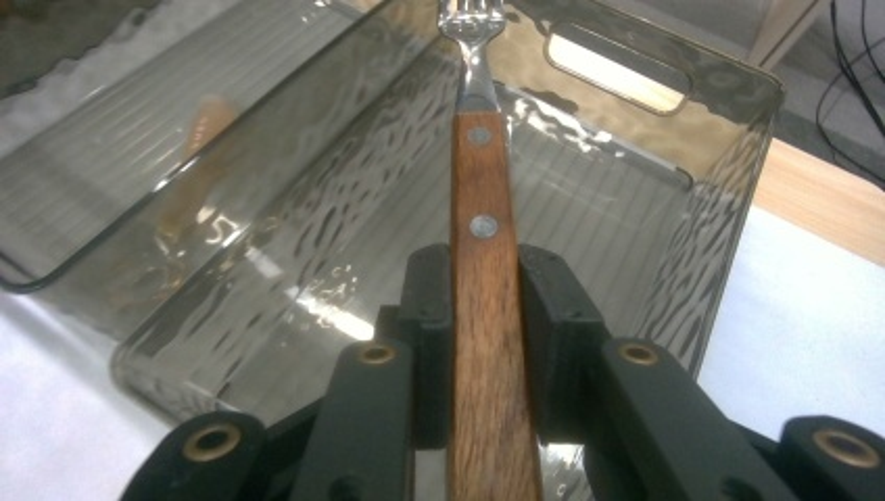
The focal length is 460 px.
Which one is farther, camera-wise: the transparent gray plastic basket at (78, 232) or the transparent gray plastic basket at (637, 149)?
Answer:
My answer is the transparent gray plastic basket at (637, 149).
